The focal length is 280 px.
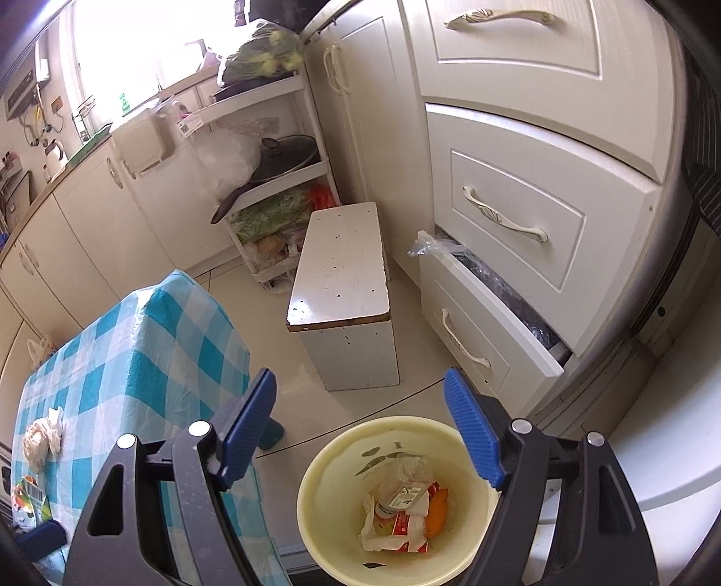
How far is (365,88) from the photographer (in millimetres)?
435

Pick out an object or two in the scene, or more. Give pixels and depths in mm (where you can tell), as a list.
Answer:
- white wooden stool (343, 289): 466 mm
- shelf rack (280, 180): 708 mm
- checked tablecloth (149, 356): 228 mm
- colourful packet (27, 501)
- lowest (487, 316): 349 mm

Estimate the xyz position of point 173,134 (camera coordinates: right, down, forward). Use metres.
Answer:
(-0.622, -0.558, 0.633)

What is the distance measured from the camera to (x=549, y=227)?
0.738 ft

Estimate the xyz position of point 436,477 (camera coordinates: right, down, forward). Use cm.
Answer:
(12.7, 29.2, 38.3)

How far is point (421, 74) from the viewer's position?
0.908 feet

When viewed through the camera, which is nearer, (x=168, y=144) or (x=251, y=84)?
(x=251, y=84)

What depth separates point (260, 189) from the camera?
69.4cm

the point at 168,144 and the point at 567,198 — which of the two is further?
the point at 168,144

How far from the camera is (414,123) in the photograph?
14.39 inches

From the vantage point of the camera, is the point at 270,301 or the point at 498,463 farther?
the point at 270,301

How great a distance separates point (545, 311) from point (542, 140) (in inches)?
7.65

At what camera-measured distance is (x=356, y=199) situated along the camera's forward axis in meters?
0.84

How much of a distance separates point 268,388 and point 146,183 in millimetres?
1052

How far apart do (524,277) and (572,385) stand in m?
0.41

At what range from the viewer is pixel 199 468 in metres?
0.05

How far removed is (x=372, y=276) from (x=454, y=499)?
401 mm

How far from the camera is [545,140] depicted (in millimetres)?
178
